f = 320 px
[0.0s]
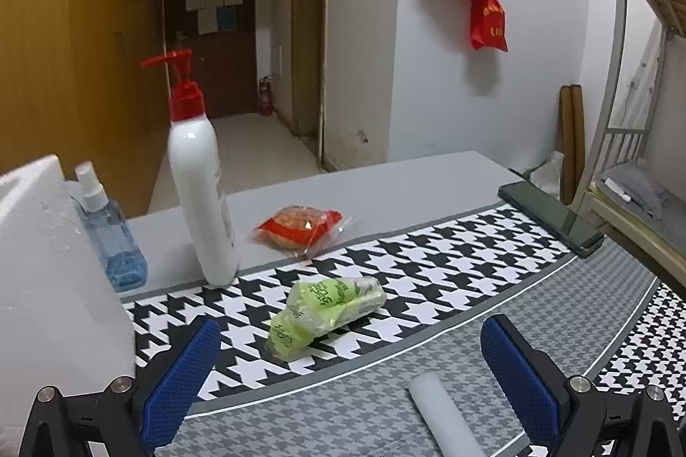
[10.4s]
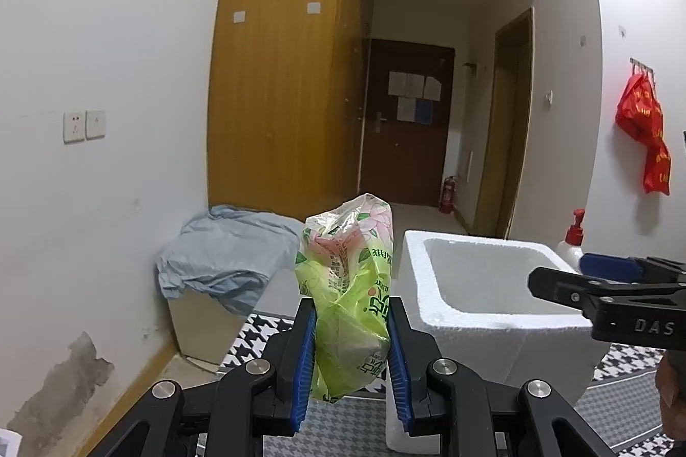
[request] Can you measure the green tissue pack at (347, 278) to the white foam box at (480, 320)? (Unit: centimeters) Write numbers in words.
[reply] Twelve centimetres
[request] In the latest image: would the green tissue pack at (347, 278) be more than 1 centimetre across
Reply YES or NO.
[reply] YES
